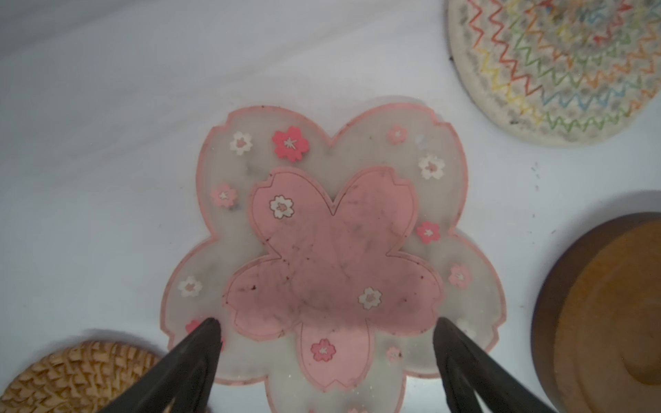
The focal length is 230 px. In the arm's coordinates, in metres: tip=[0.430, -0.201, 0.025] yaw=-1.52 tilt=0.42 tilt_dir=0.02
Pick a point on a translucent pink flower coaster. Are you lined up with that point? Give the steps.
Translucent pink flower coaster: pixel (334, 263)
Spot straight below the gripper: (324, 309)
Offset right in the picture ≈ 0.004 m
Offset up in the picture ≈ 0.022 m
Picture right, in the arm's axes = (cos(yaw), sin(yaw)) = (cos(-1.52), sin(-1.52)) = (0.051, -0.999)
Picture up, in the arm's axes = (-sin(yaw), cos(yaw)) = (0.999, 0.051)
Move = offset right × picture right + offset up × picture up = 0.004 × (0.051, -0.999) + 0.022 × (0.999, 0.051) = (0.022, -0.003) m
Goal = tip + move = (0.430, -0.201) + (0.022, -0.003) = (0.452, -0.204) m
Distance to move = √(0.022² + (-0.003)²) = 0.022 m
Lined up (within 0.02 m)? 0.022 ≥ 0.02, so no
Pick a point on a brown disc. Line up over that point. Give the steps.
Brown disc: pixel (597, 308)
Spot straight below the gripper: (324, 309)
Offset right in the picture ≈ 0.127 m
Offset up in the picture ≈ 0.003 m
Picture right, in the arm's axes = (cos(yaw), sin(yaw)) = (cos(-1.52), sin(-1.52)) = (0.051, -0.999)
Picture up, in the arm's axes = (-sin(yaw), cos(yaw)) = (0.999, 0.051)
Move = offset right × picture right + offset up × picture up = 0.127 × (0.051, -0.999) + 0.003 × (0.999, 0.051) = (0.009, -0.127) m
Goal = tip + move = (0.430, -0.201) + (0.009, -0.127) = (0.439, -0.328) m
Distance to move = √(0.009² + (-0.127)²) = 0.127 m
Lined up before moving (within 0.02 m)? 0.127 ≥ 0.02, so no
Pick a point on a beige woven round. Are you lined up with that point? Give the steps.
Beige woven round: pixel (79, 377)
Spot straight below the gripper: (324, 309)
Offset right in the picture ≈ -0.116 m
Offset up in the picture ≈ -0.028 m
Picture right, in the arm's axes = (cos(yaw), sin(yaw)) = (cos(-1.52), sin(-1.52)) = (0.051, -0.999)
Picture up, in the arm's axes = (-sin(yaw), cos(yaw)) = (0.999, 0.051)
Move = offset right × picture right + offset up × picture up = -0.116 × (0.051, -0.999) + (-0.028) × (0.999, 0.051) = (-0.034, 0.114) m
Goal = tip + move = (0.430, -0.201) + (-0.034, 0.114) = (0.396, -0.087) m
Distance to move = √((-0.034)² + 0.114²) = 0.119 m
Lined up (within 0.02 m)? 0.119 ≥ 0.02, so no
